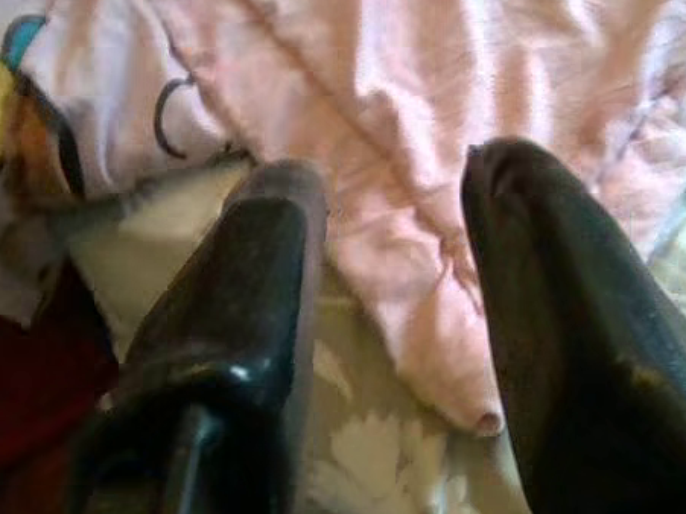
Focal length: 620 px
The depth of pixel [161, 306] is 0.076 metres.
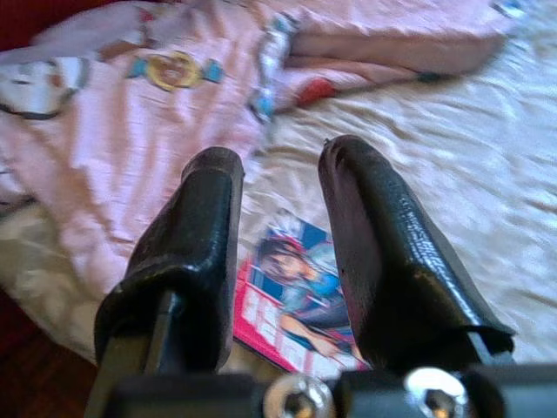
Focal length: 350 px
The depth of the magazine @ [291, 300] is 0.356 metres.
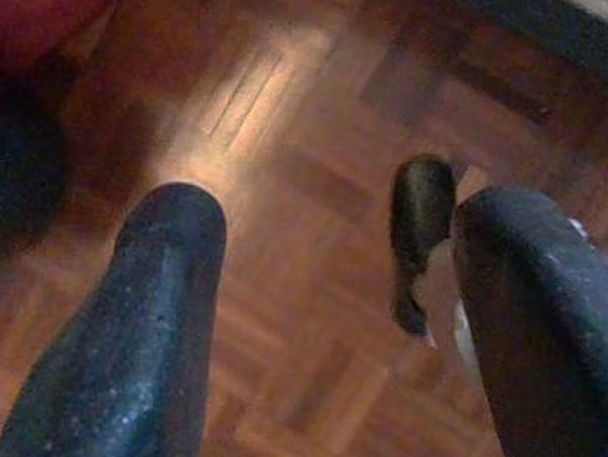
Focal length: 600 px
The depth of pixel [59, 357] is 0.062 metres.
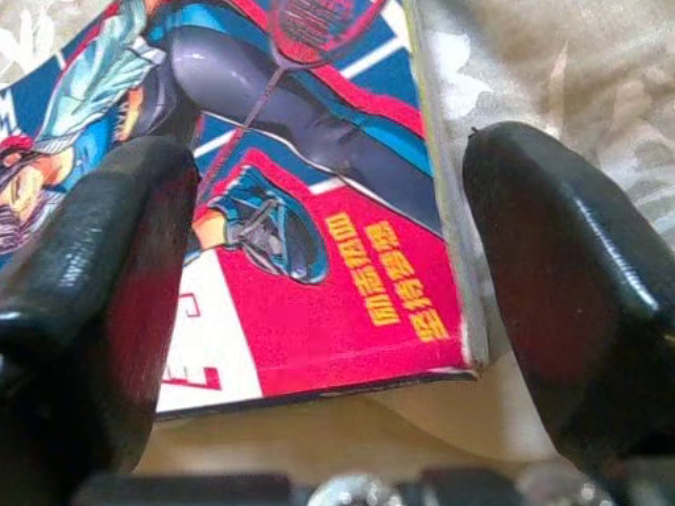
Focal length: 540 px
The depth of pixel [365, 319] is 0.115 metres.
